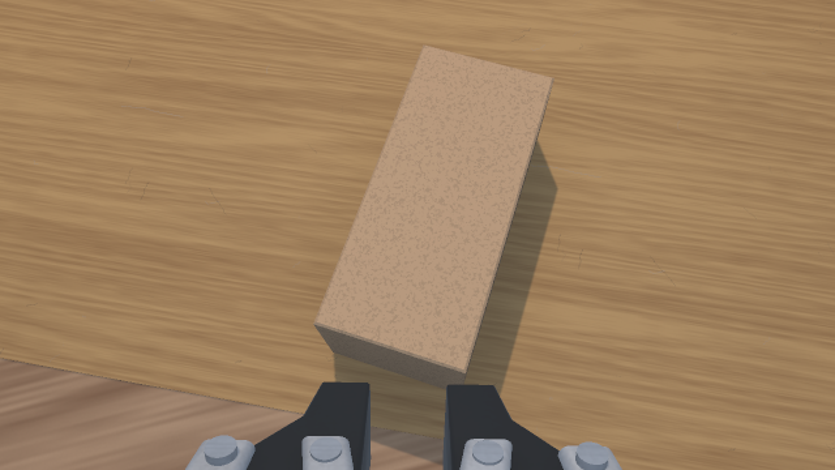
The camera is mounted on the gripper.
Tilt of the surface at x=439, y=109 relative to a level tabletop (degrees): 0 deg
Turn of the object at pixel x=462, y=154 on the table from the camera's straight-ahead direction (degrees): 22 deg
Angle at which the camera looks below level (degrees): 68 deg
